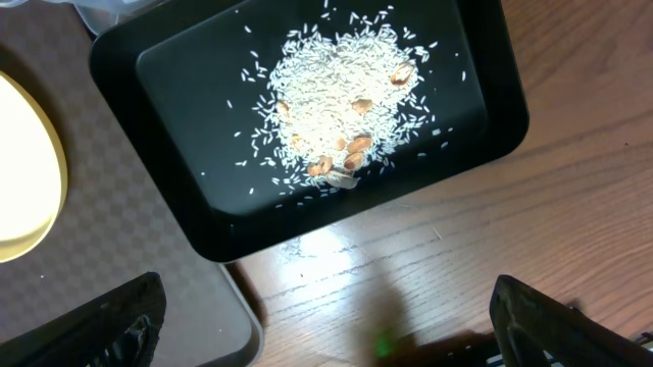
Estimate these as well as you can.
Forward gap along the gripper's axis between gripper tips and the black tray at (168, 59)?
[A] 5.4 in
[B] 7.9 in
B

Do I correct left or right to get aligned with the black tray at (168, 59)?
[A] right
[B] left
B

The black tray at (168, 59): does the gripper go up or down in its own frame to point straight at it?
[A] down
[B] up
B

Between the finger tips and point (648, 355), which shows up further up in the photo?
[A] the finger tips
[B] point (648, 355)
A

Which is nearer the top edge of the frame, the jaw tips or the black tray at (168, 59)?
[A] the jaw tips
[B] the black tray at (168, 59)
B

